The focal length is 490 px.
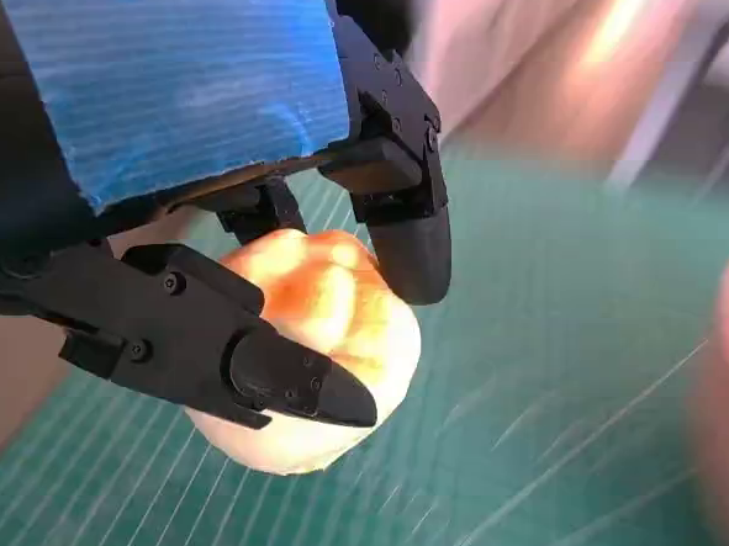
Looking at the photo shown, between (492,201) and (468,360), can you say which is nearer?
(468,360)

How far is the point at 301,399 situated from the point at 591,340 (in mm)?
200

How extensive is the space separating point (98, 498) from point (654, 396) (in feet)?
0.805

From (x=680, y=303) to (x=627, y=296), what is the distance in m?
0.030

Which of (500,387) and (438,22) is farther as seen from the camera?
(438,22)

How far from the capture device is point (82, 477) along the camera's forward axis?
185 millimetres

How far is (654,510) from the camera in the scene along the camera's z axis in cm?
19.0

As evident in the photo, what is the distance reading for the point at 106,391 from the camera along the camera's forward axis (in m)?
0.212

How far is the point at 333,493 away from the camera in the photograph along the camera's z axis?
0.187 m

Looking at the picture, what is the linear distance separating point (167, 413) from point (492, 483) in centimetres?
14.0

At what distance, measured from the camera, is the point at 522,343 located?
0.246 m

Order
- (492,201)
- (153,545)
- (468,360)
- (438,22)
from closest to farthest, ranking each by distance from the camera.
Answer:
(153,545) → (468,360) → (492,201) → (438,22)

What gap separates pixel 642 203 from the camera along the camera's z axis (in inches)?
13.40

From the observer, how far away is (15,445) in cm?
19.2

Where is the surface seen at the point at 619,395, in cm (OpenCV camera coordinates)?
(12.1, 5.8, 22.7)

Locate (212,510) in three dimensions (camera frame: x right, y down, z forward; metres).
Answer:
(-0.057, 0.090, 0.180)

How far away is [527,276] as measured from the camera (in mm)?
281

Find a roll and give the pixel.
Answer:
(332, 301)
